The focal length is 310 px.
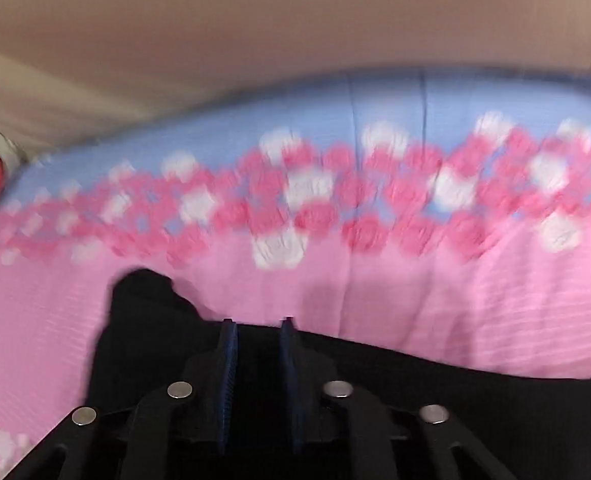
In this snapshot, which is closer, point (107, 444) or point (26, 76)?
point (107, 444)

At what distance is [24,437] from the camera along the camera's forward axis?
0.11 metres

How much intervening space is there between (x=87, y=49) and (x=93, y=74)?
0.04 m

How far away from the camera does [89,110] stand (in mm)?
288

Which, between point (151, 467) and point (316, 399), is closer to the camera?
point (151, 467)

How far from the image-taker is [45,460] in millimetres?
37

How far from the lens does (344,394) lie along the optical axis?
73mm

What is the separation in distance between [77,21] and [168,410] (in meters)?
0.30

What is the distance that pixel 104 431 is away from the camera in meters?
0.05

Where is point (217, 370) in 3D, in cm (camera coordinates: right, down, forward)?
(-2.2, 3.8, 8.4)

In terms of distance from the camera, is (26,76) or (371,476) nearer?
(371,476)

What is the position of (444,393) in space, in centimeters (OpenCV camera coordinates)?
(6.9, 6.7, 11.6)

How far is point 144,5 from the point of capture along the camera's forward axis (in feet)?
0.61

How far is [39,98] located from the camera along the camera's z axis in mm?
240

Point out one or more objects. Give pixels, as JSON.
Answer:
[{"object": "pants", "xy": [460, 398]}]

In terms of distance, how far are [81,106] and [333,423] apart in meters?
0.39

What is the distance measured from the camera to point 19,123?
25.4cm

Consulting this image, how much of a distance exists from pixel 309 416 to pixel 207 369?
0.115 feet
